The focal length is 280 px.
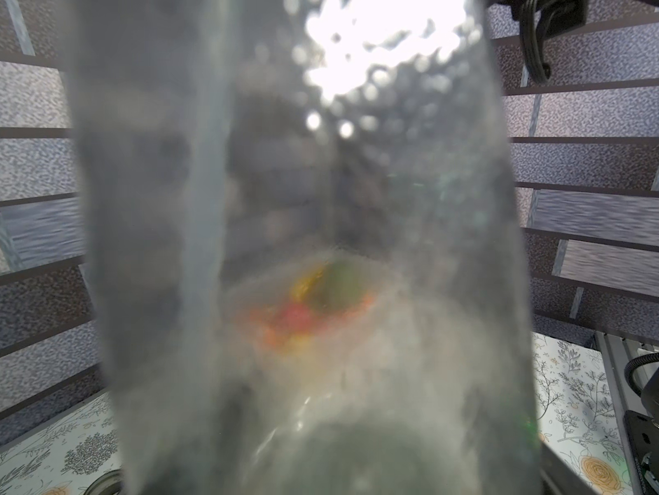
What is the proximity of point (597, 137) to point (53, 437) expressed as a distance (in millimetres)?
977

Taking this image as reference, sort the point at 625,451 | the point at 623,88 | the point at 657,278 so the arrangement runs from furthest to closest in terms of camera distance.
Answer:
the point at 657,278, the point at 623,88, the point at 625,451

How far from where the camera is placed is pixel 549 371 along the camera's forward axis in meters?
0.455

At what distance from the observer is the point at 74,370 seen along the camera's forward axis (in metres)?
0.508

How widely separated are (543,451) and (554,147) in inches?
24.70

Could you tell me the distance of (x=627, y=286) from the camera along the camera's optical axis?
0.485 m

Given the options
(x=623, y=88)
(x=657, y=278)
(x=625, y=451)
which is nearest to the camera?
(x=625, y=451)

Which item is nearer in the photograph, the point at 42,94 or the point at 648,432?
the point at 648,432

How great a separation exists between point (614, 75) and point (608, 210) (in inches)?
8.69

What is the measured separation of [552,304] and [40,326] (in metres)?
0.938

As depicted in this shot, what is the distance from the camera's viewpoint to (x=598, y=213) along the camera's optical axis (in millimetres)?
483

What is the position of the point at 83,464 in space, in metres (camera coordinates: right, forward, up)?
(-0.315, 0.398, -0.262)

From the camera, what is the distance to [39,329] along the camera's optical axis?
46.8 cm

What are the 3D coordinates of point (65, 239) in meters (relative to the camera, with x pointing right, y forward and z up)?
(-0.401, 0.474, 0.012)

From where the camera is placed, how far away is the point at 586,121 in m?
0.459

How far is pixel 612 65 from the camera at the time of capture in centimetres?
41.9

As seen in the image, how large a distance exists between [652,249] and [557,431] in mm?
372

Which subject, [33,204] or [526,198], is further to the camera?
[526,198]

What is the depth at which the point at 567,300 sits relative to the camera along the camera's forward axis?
1.821 ft

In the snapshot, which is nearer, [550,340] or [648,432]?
[648,432]

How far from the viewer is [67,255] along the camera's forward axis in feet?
1.570

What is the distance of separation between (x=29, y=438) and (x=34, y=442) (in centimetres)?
1.4

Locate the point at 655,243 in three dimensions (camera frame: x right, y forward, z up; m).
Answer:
(0.597, 0.444, 0.006)
